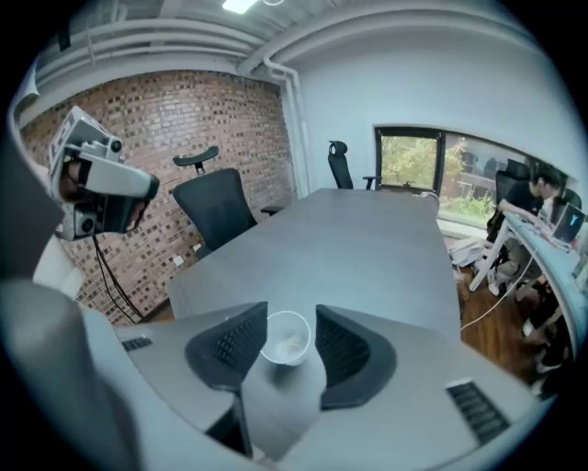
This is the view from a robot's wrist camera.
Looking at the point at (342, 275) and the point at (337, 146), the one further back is the point at (337, 146).
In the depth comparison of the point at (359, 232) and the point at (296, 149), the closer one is the point at (359, 232).
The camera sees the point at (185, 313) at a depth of 29.4 cm.
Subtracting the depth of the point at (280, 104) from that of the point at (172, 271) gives -52.6 cm.
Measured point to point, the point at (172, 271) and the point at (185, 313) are 135.9 cm apart.
